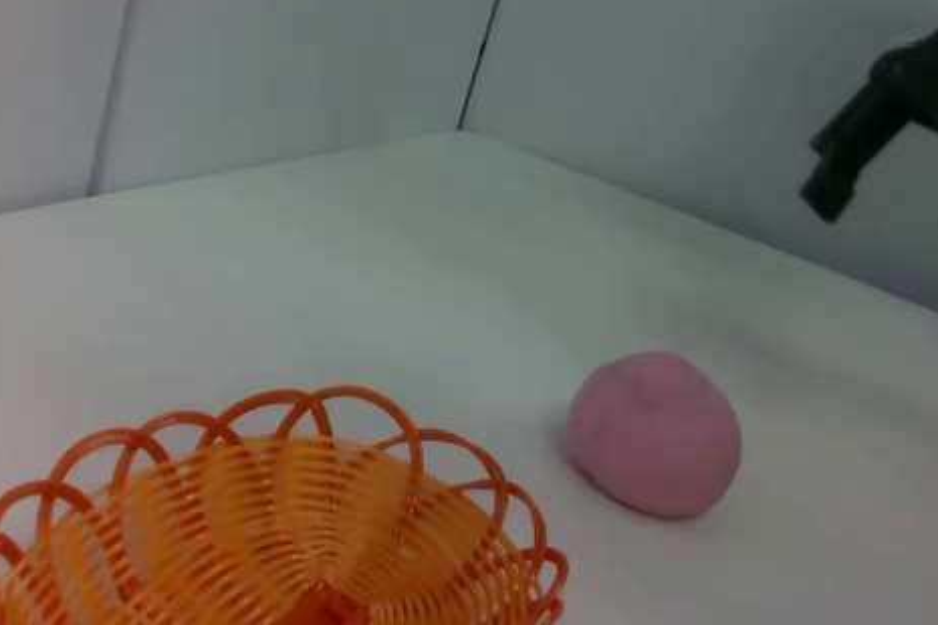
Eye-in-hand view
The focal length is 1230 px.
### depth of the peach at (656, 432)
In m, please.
0.445 m.

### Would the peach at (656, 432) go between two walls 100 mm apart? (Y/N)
Y.

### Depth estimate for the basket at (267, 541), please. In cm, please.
35.6 cm.

